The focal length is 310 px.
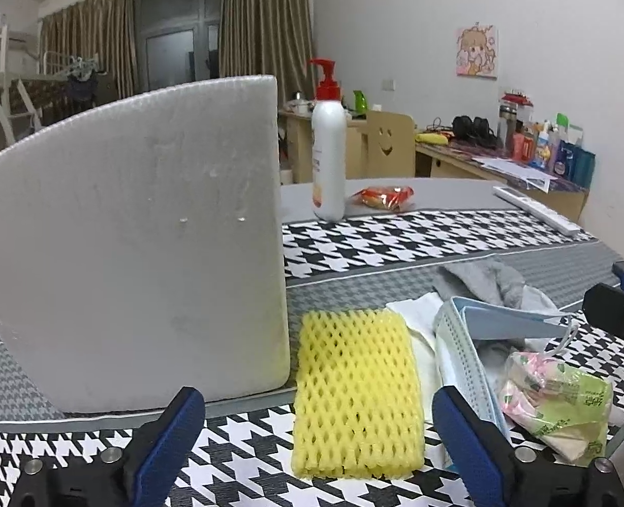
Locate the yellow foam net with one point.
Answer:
[356, 391]

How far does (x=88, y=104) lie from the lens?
255.3cm

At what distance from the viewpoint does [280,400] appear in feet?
0.540

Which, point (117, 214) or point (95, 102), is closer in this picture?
point (117, 214)

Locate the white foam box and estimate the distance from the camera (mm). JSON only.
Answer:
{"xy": [122, 274], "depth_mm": 111}

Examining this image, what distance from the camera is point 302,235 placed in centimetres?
35.1

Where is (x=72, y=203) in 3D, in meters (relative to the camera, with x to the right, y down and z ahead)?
(-0.090, -0.023, 0.092)

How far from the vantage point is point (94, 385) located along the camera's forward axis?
133 millimetres

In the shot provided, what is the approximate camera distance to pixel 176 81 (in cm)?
310.5

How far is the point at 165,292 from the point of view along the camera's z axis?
120mm

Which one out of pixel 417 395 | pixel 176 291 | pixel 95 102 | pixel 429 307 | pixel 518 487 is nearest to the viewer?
pixel 518 487

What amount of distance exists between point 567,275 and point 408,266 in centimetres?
21.2

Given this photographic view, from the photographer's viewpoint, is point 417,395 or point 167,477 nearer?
point 167,477

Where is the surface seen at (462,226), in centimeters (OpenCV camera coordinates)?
(19.8, -4.2, 38.3)

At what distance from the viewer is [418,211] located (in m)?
0.414

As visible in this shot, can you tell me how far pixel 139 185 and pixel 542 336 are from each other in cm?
23.1

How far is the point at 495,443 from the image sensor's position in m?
0.062

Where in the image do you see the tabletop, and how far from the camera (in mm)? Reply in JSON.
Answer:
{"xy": [366, 239], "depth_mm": 343}

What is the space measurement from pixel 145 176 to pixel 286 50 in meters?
3.936

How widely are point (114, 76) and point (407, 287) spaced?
3.933m
